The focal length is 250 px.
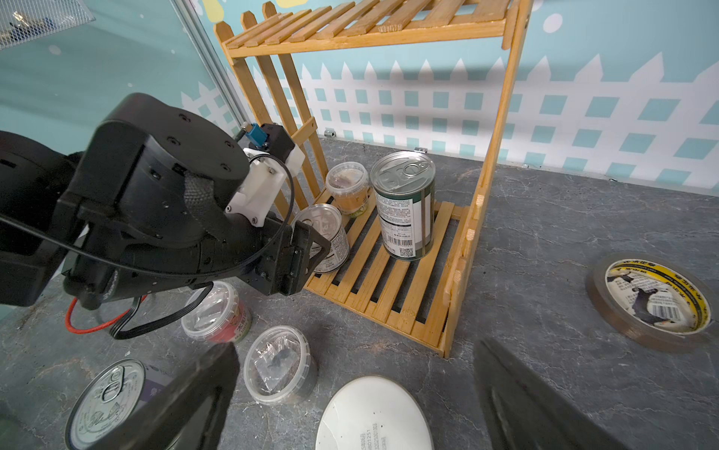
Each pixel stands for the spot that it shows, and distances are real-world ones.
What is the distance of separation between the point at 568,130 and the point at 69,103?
38.51 inches

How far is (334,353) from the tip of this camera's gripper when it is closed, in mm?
253

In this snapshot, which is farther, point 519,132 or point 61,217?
point 519,132

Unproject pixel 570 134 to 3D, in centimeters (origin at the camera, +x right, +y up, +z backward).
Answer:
(37.3, 13.4, -43.1)

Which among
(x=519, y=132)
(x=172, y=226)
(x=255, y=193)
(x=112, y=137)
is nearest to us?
(x=112, y=137)

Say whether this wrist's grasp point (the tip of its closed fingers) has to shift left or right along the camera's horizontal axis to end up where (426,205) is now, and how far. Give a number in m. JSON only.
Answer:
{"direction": "right", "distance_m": 0.086}

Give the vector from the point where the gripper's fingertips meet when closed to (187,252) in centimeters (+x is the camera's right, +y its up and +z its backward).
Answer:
(-12.4, 2.7, -9.1)

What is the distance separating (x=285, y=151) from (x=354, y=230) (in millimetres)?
201

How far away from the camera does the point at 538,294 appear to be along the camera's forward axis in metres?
0.32

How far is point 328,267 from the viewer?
367 mm

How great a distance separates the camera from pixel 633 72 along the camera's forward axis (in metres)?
0.35

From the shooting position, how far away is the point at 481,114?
0.48 metres

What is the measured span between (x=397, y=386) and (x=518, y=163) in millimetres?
485

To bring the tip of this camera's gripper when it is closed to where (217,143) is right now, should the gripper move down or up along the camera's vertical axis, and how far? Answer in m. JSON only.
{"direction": "up", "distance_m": 0.096}

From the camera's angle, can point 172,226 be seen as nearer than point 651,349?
Yes

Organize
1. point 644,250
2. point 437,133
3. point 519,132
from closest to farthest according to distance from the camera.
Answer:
point 644,250, point 519,132, point 437,133

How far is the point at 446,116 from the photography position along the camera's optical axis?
0.52 m

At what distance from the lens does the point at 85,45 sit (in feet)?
1.74

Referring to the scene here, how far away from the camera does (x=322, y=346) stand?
1.083ft

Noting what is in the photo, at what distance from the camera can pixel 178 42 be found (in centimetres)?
66.9

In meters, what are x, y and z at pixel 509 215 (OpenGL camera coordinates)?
(0.248, 0.004, -0.402)

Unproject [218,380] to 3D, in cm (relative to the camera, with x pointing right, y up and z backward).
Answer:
(-4.6, -5.1, -8.5)

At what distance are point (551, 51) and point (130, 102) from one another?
20.18 inches

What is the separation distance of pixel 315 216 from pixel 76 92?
0.61m

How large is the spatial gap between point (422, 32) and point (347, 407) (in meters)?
0.27

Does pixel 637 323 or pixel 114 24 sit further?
pixel 114 24

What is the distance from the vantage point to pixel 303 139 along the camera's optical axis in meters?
0.42
